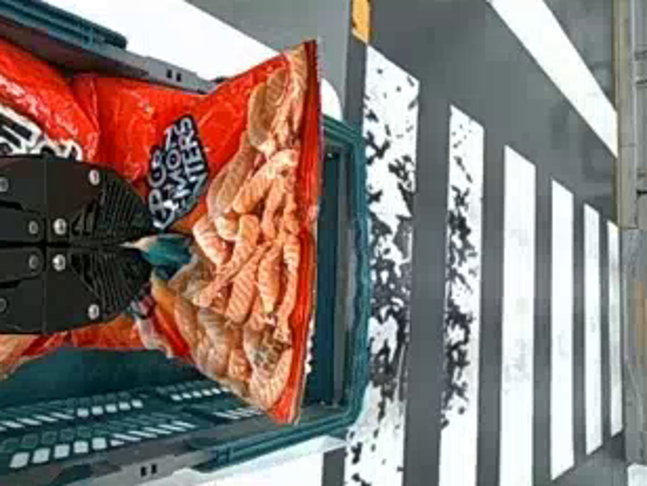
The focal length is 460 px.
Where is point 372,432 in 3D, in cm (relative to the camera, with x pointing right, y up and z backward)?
(19.4, -75.5, -182.7)

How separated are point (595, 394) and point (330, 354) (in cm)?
496.2

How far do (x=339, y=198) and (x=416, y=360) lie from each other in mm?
1899

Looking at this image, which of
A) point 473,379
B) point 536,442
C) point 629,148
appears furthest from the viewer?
point 629,148

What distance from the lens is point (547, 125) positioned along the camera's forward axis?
142.19 inches

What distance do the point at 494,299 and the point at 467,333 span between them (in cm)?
39.4

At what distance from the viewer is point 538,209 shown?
338.0 cm

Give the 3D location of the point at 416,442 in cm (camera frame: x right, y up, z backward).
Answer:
(41.6, -89.8, -206.9)

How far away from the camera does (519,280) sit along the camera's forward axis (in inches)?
120.27

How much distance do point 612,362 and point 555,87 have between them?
2.948 meters

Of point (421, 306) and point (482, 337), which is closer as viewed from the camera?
point (421, 306)

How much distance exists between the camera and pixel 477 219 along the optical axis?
262.5 centimetres

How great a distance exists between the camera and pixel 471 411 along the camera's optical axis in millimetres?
2477

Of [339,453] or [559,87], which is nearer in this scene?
[339,453]

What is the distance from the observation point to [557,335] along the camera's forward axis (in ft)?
11.878

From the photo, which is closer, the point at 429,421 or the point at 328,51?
the point at 328,51

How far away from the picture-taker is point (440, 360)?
2.246 meters

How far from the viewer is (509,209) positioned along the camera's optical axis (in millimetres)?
2979

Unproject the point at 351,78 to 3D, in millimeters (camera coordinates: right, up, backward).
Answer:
(109, 649, -1813)

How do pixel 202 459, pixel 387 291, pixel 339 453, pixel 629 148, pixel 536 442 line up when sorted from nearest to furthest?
pixel 202 459, pixel 339 453, pixel 387 291, pixel 536 442, pixel 629 148

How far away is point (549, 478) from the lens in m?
3.366

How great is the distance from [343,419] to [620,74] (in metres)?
6.647

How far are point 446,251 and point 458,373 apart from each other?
2.085 feet
